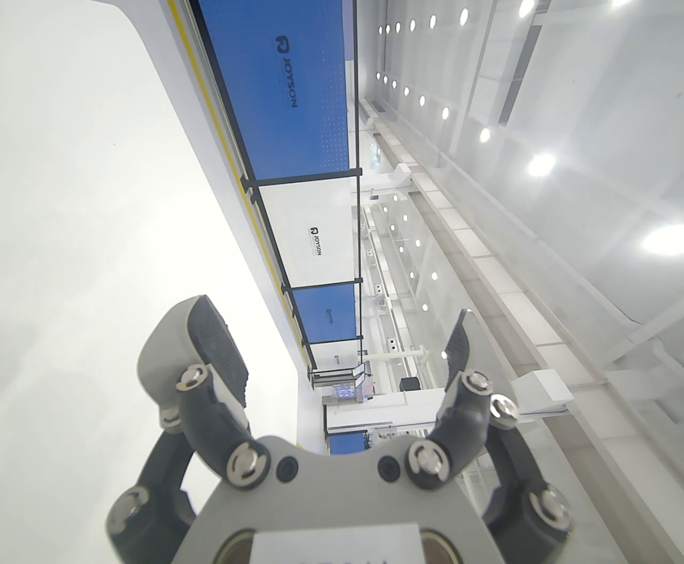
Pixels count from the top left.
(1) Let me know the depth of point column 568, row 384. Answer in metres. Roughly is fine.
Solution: 2.62 metres
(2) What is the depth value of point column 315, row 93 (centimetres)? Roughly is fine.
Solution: 175 centimetres
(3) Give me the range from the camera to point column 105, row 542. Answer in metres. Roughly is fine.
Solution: 0.19 metres
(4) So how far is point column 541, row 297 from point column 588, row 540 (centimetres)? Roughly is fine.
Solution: 261 centimetres
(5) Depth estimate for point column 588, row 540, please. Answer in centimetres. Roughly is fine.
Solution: 222 centimetres
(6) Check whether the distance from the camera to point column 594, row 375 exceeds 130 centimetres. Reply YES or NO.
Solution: YES
